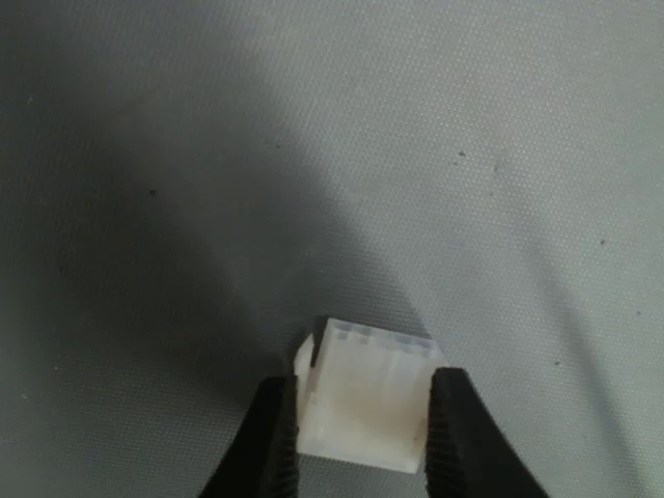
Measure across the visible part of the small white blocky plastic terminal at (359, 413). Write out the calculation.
True span ≈ 2.6 cm
Endpoints: (349, 462), (378, 329)
Apparent span = sqrt((378 - 349)^2 + (462 - 329)^2) = 136 px
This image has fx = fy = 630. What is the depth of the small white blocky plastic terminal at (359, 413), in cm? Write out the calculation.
Distance = focal length * true span / apparent span = 630 * 2.6 / 136 = 12.0 cm
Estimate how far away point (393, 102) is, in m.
0.11
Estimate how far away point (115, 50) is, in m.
0.11
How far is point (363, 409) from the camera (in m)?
0.12
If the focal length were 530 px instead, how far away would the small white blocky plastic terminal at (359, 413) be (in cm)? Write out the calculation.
Distance = focal length * true span / apparent span = 530 * 2.6 / 136 = 10.1 cm
